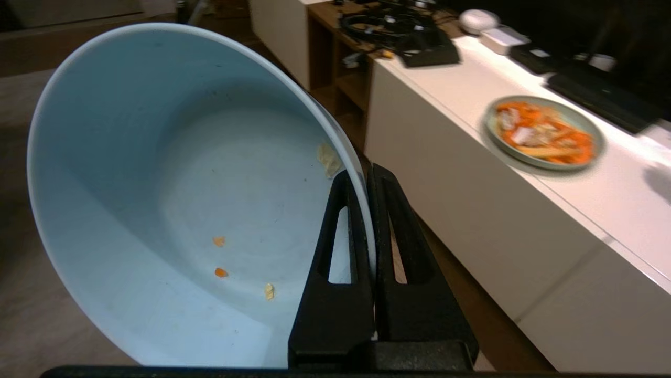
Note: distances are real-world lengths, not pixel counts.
The distance from point (510, 169) to point (25, 122) is one hundred seventy centimetres.
Point (510, 169) is at a depth of fifty-six centimetres.
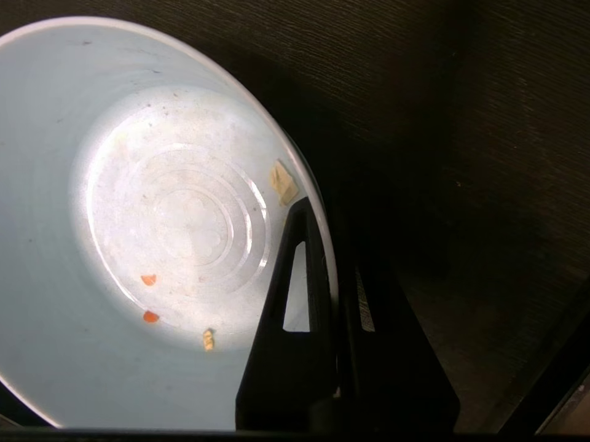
The distance from the scraps at (147, 280) to point (96, 268) is two centimetres.
The scraps at (147, 280) are at a depth of sixteen centimetres.
